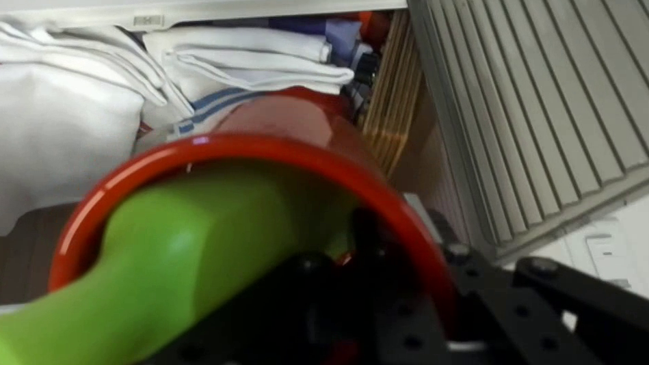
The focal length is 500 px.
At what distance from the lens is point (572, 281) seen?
11.9cm

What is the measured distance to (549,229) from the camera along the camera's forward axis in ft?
0.803

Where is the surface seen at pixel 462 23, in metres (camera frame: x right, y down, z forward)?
(0.084, -0.097, 0.309)

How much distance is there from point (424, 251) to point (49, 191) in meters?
0.459

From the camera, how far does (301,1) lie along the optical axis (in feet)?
1.219

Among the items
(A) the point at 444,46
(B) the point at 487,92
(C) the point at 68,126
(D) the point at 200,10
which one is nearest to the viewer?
(B) the point at 487,92

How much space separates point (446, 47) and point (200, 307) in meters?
0.266

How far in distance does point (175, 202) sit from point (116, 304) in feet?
0.089

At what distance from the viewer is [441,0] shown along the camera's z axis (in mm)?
331

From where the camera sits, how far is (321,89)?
1.296ft

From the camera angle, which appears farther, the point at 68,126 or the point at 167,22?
the point at 68,126

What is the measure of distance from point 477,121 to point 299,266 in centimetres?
20.7

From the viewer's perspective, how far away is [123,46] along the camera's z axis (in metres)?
0.383

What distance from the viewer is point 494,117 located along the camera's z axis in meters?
0.279

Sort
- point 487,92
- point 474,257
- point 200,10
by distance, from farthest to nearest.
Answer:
point 200,10 > point 487,92 > point 474,257

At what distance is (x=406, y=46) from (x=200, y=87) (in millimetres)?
170

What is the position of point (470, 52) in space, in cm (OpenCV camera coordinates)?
(8.6, -7.7, 30.1)

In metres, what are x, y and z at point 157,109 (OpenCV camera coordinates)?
(-0.143, -0.063, 0.423)

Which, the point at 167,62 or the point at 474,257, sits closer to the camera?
the point at 474,257

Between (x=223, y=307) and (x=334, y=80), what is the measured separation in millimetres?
306

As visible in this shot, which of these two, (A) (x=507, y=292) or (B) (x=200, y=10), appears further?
(B) (x=200, y=10)

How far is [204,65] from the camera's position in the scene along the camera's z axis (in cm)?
38.8

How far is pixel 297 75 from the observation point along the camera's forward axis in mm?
386
